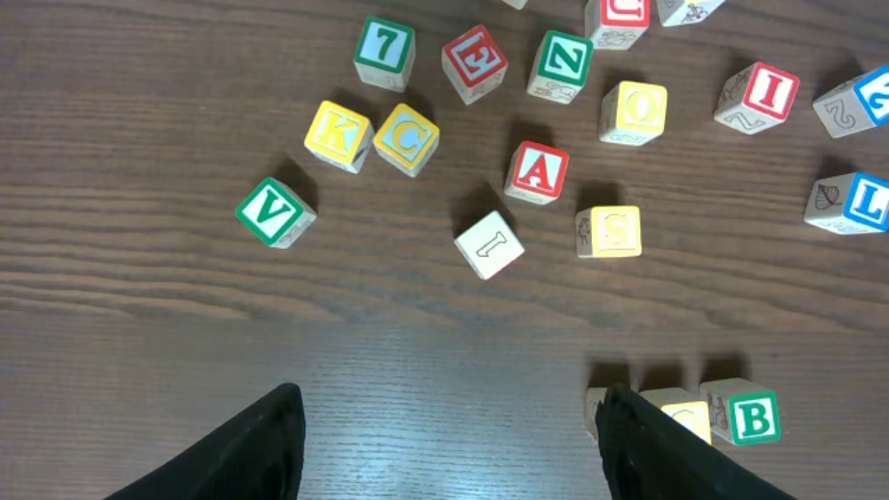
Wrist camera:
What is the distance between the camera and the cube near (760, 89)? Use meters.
0.274 meters
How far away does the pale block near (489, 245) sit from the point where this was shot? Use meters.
0.265 meters
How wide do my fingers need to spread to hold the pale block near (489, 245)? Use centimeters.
3.1 centimeters
